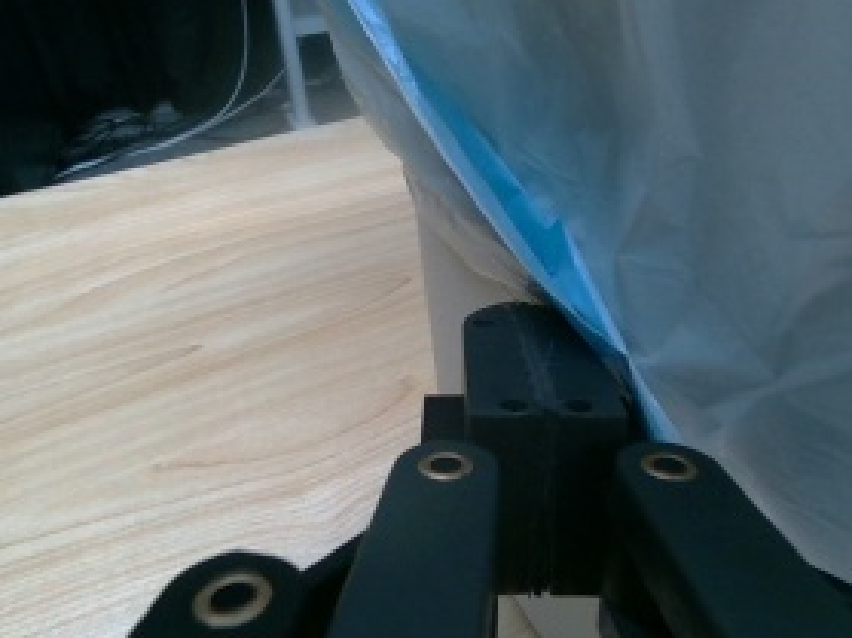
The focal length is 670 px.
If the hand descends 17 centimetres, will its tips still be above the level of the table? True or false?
False
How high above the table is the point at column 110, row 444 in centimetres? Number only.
0.0
